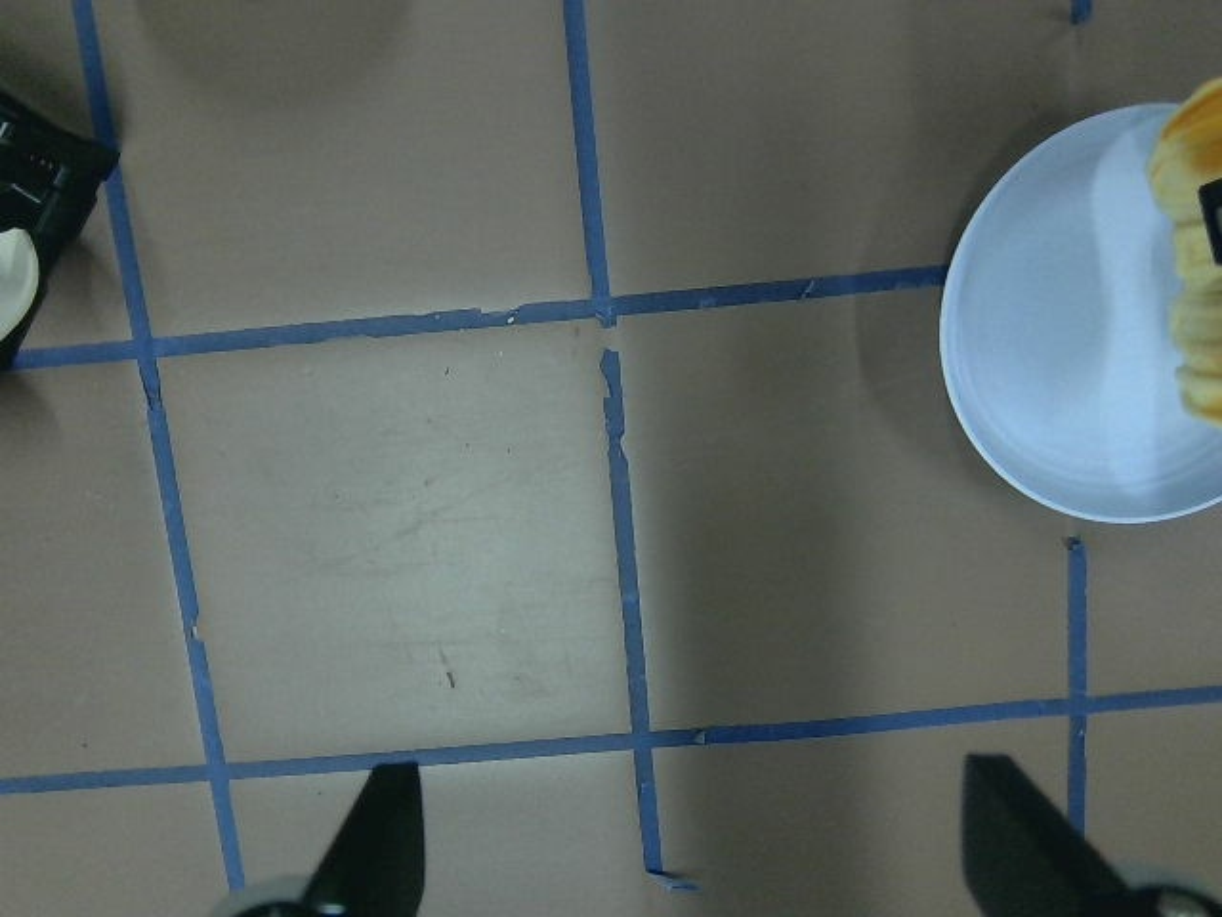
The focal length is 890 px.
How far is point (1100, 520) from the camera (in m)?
0.44
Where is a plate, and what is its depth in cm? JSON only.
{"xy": [1062, 285], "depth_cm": 44.5}
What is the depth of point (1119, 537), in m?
0.47
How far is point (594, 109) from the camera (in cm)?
43.7
